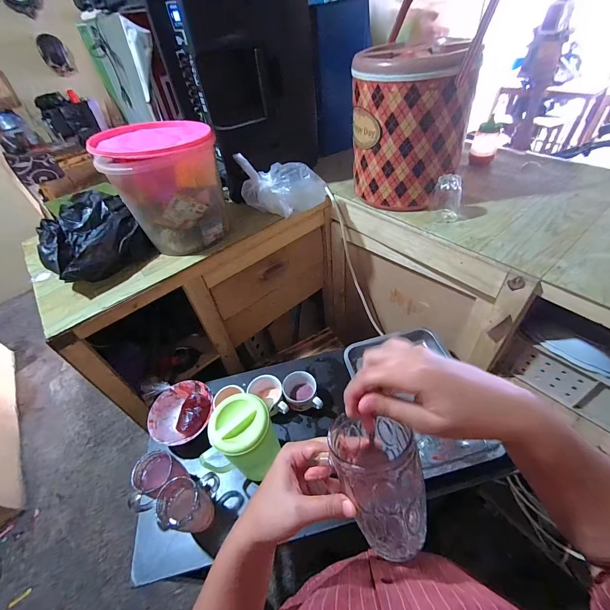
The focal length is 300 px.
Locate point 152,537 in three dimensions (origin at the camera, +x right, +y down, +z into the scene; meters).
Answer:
(-0.313, 0.476, 0.626)

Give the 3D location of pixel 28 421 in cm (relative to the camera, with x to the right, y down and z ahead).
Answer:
(-161.8, 68.1, 177.7)

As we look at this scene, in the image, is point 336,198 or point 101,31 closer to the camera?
point 336,198

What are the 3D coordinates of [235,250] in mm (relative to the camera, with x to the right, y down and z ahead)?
(-189, -147, 827)

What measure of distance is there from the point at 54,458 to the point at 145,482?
137.9cm

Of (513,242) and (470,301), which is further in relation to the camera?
(470,301)

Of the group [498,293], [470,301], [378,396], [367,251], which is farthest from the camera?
[367,251]

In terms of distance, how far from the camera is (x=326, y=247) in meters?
1.04

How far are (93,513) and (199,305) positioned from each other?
1.29m

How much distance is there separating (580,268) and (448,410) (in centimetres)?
58.3

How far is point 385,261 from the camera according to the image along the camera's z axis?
0.91 m

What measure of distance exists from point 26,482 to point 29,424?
0.41 m

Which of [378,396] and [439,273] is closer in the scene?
[378,396]

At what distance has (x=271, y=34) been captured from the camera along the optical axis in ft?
2.30

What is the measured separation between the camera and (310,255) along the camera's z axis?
3.435 feet

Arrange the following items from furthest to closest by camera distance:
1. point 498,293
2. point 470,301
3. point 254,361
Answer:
1. point 254,361
2. point 470,301
3. point 498,293

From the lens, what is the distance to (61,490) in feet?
4.73

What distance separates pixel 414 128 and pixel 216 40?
0.48 meters

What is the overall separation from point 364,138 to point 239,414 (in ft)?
2.23

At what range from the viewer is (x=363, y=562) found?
0.36 meters

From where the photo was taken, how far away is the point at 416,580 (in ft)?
0.99

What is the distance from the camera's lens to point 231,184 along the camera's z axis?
897mm

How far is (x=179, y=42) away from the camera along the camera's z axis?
2.489 feet
